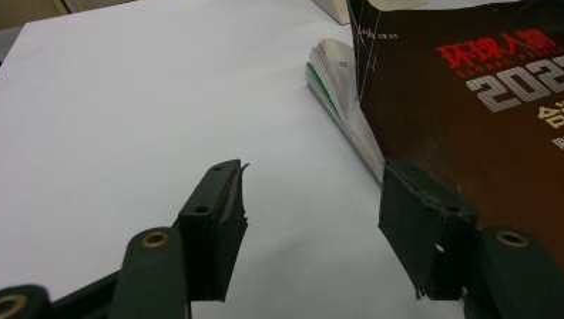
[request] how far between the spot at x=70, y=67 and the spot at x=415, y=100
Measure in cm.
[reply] 25.5 cm
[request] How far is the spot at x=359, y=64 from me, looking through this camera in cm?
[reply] 15.9 cm
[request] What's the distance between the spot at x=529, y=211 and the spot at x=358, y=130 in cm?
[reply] 7.5 cm
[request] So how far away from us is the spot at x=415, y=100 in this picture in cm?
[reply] 15.5 cm
